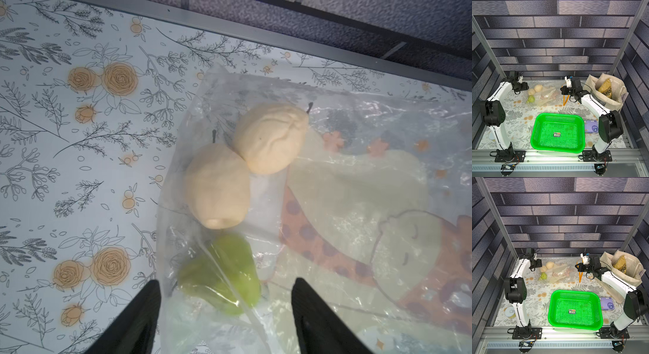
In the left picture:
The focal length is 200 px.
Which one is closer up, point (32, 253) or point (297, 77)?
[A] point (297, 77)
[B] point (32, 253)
B
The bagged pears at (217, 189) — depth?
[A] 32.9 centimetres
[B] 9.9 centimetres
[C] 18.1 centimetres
C
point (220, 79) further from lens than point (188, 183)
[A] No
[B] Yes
B
